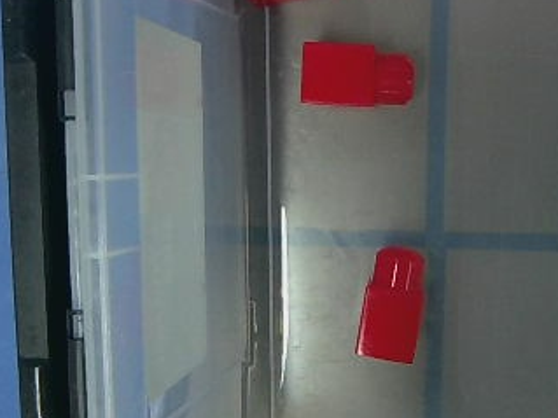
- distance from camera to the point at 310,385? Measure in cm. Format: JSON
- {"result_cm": 45.4}
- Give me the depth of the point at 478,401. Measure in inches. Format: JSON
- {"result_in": 17.4}
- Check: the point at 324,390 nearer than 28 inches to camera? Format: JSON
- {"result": true}
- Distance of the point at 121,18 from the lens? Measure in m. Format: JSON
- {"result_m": 0.304}
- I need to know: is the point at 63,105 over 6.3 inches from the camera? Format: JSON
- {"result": true}
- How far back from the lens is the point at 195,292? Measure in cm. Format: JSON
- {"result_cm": 37.2}
